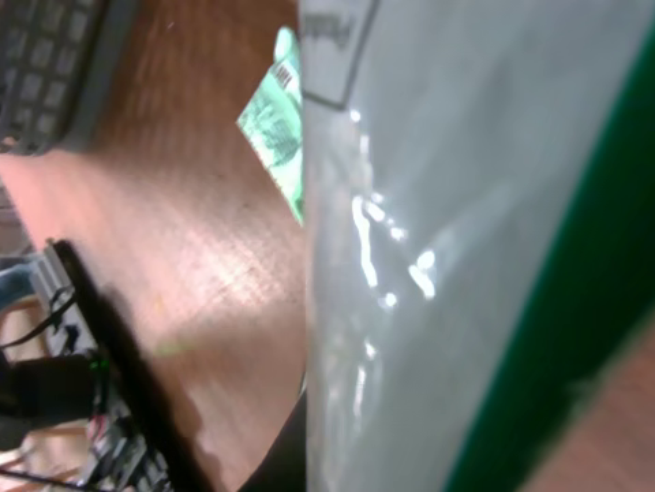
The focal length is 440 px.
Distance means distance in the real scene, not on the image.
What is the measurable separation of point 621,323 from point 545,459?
0.265 feet

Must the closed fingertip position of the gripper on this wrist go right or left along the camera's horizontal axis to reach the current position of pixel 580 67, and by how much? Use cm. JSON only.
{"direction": "right", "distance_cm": 12.9}

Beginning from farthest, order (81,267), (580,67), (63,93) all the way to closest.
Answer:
(81,267)
(63,93)
(580,67)

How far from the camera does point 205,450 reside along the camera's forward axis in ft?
1.23

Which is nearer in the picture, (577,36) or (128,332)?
(577,36)

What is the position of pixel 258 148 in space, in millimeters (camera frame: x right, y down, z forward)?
(-51, -73, 335)

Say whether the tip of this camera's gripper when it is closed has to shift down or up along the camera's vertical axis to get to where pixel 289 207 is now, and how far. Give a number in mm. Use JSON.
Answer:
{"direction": "up", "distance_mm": 64}

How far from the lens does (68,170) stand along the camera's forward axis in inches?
21.88

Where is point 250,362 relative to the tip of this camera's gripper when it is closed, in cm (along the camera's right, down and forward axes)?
(-6.4, 5.7, 25.6)

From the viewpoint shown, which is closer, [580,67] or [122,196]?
[580,67]

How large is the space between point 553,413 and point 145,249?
0.38 metres

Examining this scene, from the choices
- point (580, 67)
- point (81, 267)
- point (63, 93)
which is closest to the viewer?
point (580, 67)

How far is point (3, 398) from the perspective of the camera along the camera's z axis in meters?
0.35

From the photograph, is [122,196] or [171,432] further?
[122,196]

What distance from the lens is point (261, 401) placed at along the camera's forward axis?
341 mm

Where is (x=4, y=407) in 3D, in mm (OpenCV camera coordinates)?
(-250, 126, 351)

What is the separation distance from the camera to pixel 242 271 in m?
0.36

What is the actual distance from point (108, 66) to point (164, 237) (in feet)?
0.72

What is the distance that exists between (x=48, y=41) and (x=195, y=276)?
27.8 cm

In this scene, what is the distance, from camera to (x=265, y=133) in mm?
327

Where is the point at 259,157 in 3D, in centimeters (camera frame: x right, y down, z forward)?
(-5.1, -6.7, 34.1)

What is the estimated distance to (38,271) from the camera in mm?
544

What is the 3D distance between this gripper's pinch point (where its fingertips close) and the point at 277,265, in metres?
0.25

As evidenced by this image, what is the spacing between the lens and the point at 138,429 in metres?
0.40

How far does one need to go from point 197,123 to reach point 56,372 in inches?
10.06

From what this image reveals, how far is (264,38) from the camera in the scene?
0.37 metres

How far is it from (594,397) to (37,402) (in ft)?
1.37
